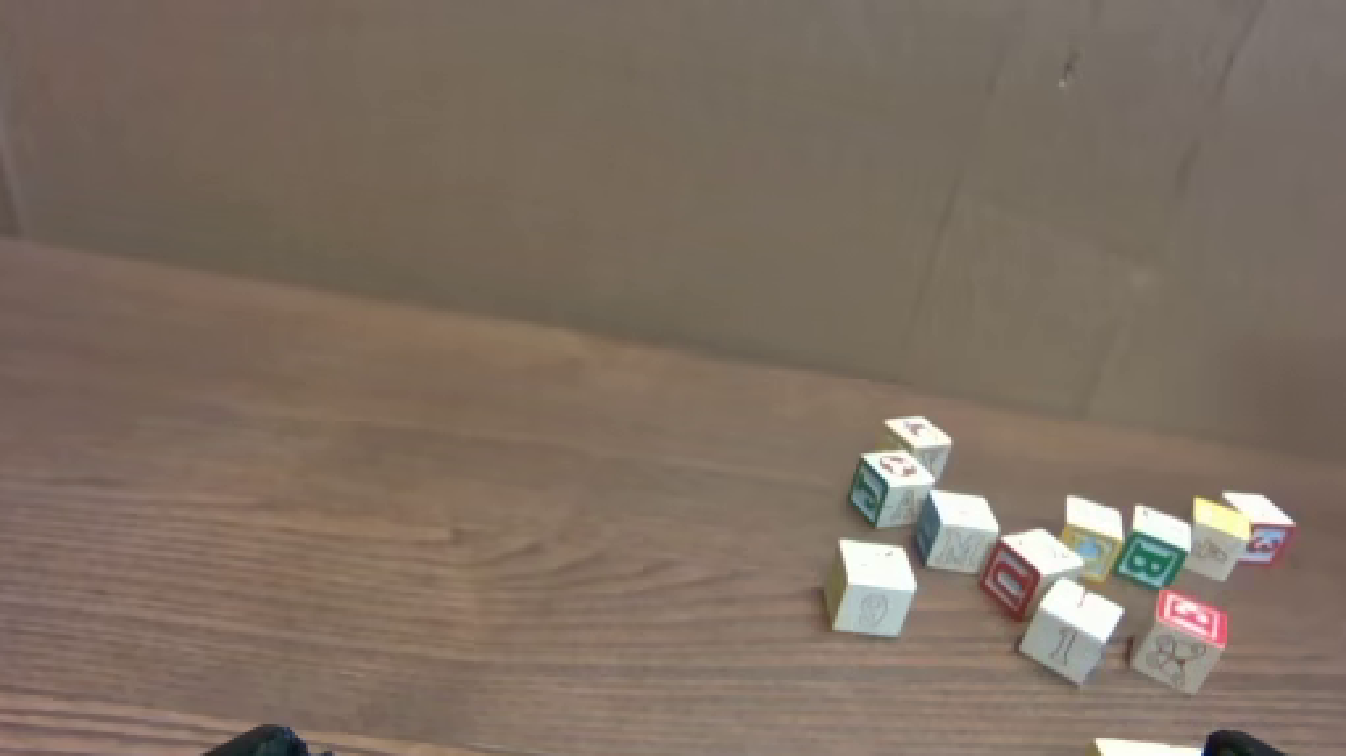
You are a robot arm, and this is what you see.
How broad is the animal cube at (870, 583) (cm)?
The animal cube at (870, 583) is approximately 4 cm in width.

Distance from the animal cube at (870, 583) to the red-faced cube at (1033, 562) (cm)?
The 3D distance between the red-faced cube at (1033, 562) and the animal cube at (870, 583) comes to 9 cm.

